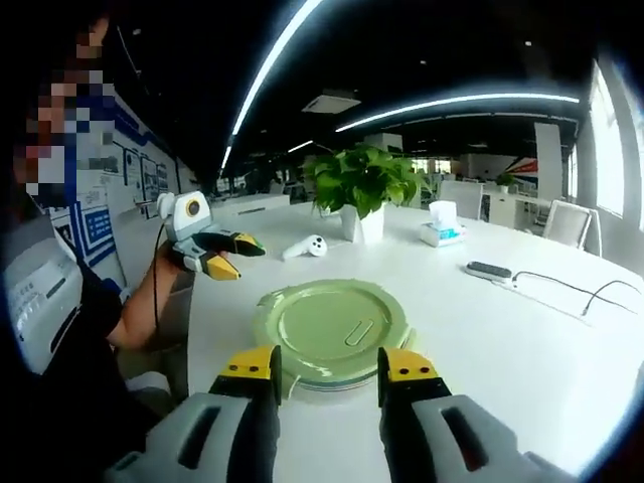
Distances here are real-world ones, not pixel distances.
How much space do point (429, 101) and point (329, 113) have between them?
2.286 m

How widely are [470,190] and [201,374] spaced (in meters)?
2.174

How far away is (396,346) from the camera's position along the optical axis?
6.90 inches

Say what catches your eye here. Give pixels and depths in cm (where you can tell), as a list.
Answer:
- dark remote (489, 270): 39.2 cm
- potted plant (365, 186): 57.3 cm
- white table (523, 352)
- tissue box (441, 226): 59.6 cm
- white game controller (305, 247): 59.2 cm
- green food storage container (332, 332): 21.0 cm

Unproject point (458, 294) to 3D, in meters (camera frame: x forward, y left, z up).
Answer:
(0.357, -0.245, -0.090)

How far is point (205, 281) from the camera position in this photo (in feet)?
1.626

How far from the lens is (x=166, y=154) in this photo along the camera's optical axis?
391.5 cm

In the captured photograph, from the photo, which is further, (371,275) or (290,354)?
(371,275)

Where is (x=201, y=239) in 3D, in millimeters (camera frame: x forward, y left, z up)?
(311, 221, 14)

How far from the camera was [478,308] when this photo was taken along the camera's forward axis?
0.305 meters

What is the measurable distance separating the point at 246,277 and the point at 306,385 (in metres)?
0.412

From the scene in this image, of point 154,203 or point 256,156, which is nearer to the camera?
point 154,203

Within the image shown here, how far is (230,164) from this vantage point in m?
5.370

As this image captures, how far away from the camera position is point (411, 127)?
512.9 centimetres

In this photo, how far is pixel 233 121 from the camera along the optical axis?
398.8 cm

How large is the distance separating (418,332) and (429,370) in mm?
238

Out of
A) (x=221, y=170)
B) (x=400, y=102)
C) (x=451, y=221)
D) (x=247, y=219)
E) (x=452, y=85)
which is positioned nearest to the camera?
(x=451, y=221)

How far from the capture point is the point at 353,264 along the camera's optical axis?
544 millimetres
